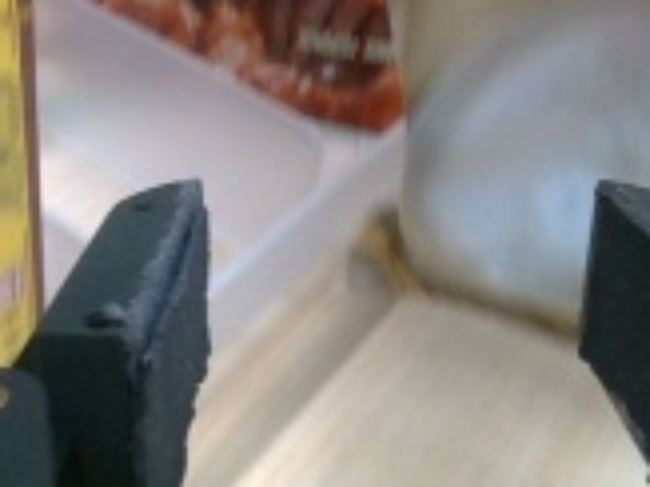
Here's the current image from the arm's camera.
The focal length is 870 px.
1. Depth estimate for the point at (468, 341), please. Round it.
Roughly 28 centimeters.
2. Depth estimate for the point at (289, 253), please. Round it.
Roughly 25 centimeters.
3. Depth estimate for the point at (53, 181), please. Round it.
Roughly 30 centimeters.
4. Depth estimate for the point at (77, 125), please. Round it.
Roughly 30 centimeters.
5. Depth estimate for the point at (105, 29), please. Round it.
Roughly 27 centimeters.
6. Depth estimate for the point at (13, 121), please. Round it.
Roughly 16 centimeters.
